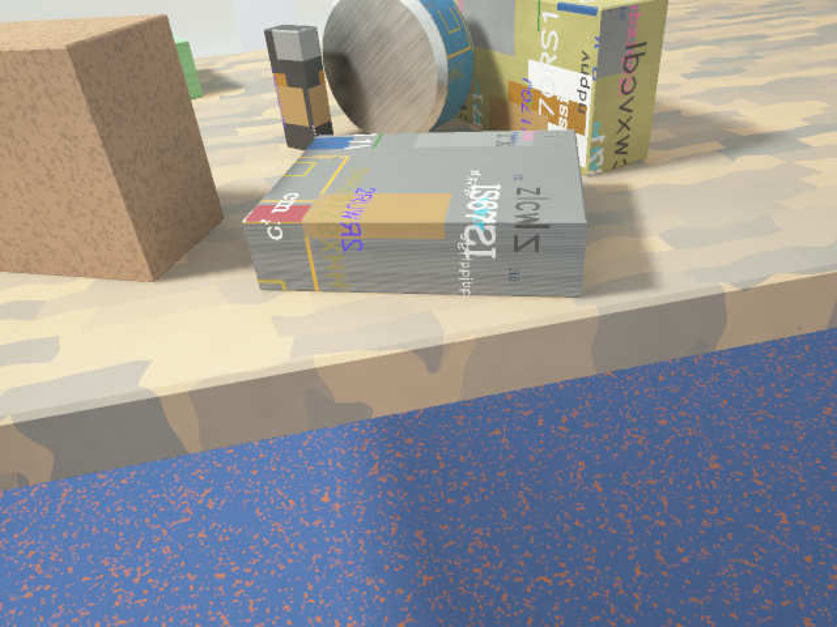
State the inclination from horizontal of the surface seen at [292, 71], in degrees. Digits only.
90
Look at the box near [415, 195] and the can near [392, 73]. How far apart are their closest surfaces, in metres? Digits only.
0.05
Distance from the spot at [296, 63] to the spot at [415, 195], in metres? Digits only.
0.15
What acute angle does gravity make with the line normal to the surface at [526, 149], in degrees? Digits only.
0
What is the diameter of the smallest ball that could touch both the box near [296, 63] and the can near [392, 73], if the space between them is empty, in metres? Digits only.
0.01
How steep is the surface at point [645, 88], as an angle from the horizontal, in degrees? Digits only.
90
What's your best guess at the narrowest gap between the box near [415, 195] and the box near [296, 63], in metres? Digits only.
0.06
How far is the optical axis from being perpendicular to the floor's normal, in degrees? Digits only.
34
